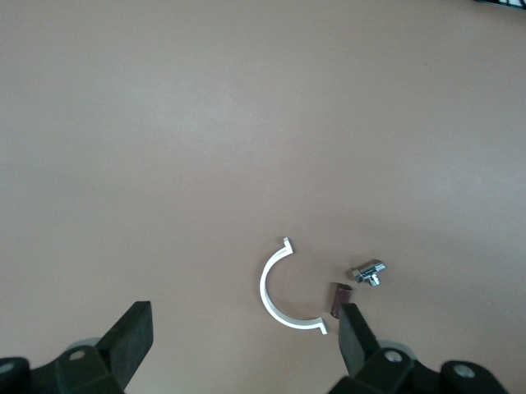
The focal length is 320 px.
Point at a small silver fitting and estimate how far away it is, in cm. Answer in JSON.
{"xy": [366, 272], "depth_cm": 59.4}
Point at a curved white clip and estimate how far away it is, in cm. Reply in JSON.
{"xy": [316, 323], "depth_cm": 61.4}
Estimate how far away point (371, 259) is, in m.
0.609
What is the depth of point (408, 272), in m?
0.605
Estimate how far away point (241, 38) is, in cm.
58.7
